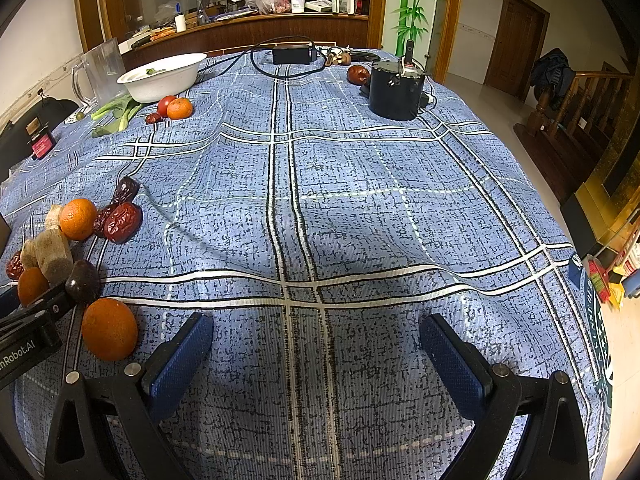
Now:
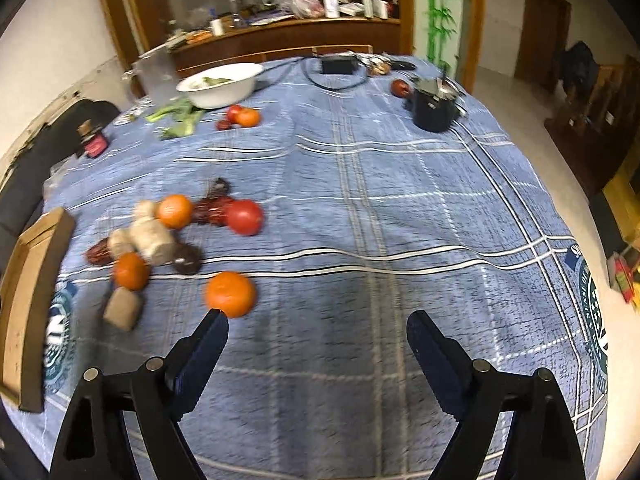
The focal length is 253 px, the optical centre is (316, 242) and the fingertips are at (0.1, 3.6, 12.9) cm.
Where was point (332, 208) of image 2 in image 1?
[248, 212]
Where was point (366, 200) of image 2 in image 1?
[295, 200]
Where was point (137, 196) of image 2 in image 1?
[57, 200]
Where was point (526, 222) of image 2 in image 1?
[517, 227]
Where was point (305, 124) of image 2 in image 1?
[236, 111]
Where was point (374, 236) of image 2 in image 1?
[300, 251]
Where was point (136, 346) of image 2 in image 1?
[40, 377]
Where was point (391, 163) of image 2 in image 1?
[337, 153]
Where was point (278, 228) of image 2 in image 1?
[175, 239]
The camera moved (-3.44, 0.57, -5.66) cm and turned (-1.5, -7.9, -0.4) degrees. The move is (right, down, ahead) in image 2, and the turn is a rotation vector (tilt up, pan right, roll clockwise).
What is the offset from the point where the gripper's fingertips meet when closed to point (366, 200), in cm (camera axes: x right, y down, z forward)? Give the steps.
Match in image 1: (295, 200)
Lens distortion: small
With the camera's turn undone = (295, 200) rotated by (1.5, 7.9, 0.4) degrees = (330, 193)
Shift in x = 330 − 366 = -36 px
Pixels from centre = 330 − 316 = 14 px
Depth = (focal length × move right − pixels from centre × move ahead) ÷ shift = (253 × (-3.44) − 14 × (-5.66)) ÷ (-36) = (-870.32 − (-79.24)) ÷ (-36) = -791.08 ÷ (-36) = 22.0 cm
Right of the camera = (x − centre x) × depth ÷ focal length = (366 − 316) × 22.0 ÷ 253 = 4.3 cm
Down from the camera = (y − centre y) × depth ÷ focal length = (200 − 242) × 22.0 ÷ 253 = -3.7 cm
Offset = (right, down, depth) − fingertips = (4.3, -3.7, 22.0) − (0.1, 3.6, 12.9) = (4.2, -7.3, 9.1) cm
Is that point where the fingertips would close? no
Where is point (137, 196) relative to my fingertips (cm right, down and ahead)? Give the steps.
Match in image 1: (57, 200)
Lens distortion: too large to triangulate
Depth by eye ≈ 24.9 cm
Right of the camera ≈ -21.9 cm
Down from the camera ≈ -5.6 cm
Offset = (right, down, depth) − fingertips = (-21.9, -5.6, 24.9) − (0.1, 3.6, 12.9) = (-22.0, -9.2, 12.0) cm
Is that point where the fingertips would close? no
